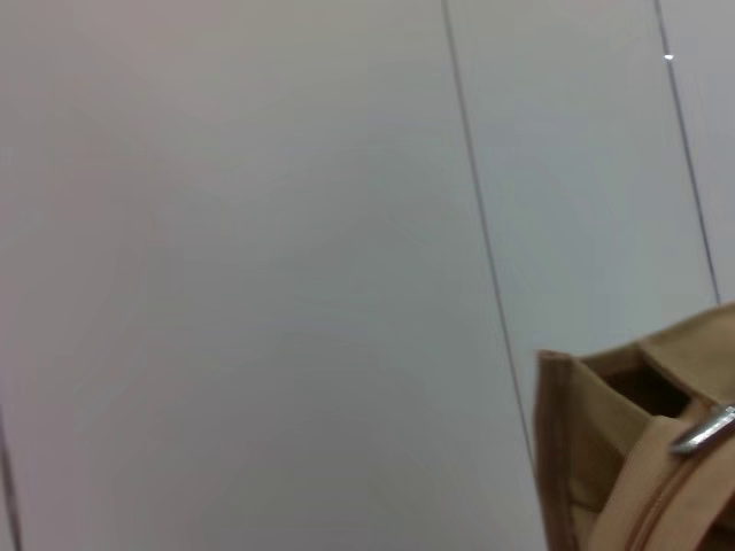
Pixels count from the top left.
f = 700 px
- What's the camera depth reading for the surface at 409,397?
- Around 51.7 cm.
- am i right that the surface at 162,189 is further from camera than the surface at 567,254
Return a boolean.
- False
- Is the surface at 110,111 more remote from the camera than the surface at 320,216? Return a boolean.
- False
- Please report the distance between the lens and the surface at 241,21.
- Around 47.6 cm.
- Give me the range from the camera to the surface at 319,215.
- Around 49.0 cm.
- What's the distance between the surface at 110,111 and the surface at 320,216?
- Around 15.2 cm.
